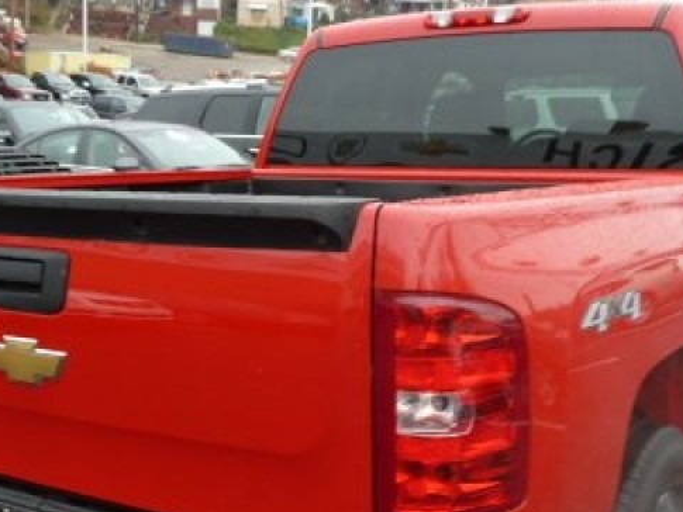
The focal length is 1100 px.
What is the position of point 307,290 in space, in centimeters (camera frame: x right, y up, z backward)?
(-6, -7, -209)

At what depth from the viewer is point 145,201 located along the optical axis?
2.27 meters

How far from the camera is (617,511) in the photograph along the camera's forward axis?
2565mm

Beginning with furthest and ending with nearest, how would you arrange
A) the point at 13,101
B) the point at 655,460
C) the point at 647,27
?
the point at 13,101 → the point at 647,27 → the point at 655,460

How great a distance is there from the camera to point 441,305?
79.6 inches

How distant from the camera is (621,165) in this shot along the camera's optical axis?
3683 millimetres

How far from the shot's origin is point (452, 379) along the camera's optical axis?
203 centimetres

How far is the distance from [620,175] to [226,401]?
1917mm

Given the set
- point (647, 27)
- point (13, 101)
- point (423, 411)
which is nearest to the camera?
point (423, 411)

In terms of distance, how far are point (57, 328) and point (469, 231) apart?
37.1 inches

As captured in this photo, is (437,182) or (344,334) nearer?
(344,334)

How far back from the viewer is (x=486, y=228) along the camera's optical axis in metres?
2.12

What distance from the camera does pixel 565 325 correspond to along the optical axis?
7.21 ft

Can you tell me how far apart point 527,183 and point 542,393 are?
1745 mm

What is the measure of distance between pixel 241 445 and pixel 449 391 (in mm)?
454

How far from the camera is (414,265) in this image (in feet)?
6.64

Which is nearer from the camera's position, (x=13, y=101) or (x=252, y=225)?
(x=252, y=225)

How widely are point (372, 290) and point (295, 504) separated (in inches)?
19.0

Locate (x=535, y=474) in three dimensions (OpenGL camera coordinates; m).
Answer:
(0.38, -0.43, -2.15)

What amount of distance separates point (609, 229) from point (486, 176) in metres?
1.38

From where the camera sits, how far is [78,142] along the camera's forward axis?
11116 mm

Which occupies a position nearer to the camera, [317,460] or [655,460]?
[317,460]

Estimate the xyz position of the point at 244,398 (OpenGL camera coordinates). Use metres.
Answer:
(-0.19, -0.28, -2.17)
